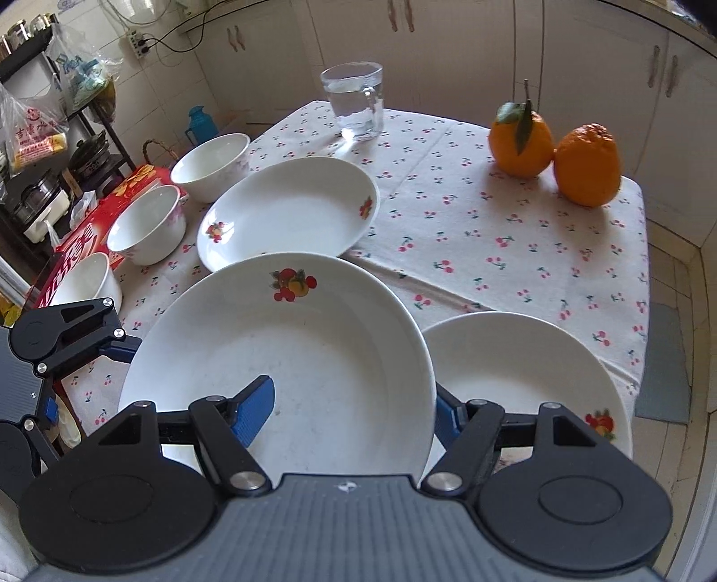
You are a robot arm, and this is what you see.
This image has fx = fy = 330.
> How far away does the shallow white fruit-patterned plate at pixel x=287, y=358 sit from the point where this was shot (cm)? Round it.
Estimated at 17cm.
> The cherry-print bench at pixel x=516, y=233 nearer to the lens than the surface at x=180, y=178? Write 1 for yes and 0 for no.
1
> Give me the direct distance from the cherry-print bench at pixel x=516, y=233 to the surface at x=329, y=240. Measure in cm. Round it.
Around 18cm, point to point.
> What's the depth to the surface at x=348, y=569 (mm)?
Around 36mm.
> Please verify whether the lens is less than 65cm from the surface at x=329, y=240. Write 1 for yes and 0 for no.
1
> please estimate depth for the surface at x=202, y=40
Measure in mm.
1194mm or so.
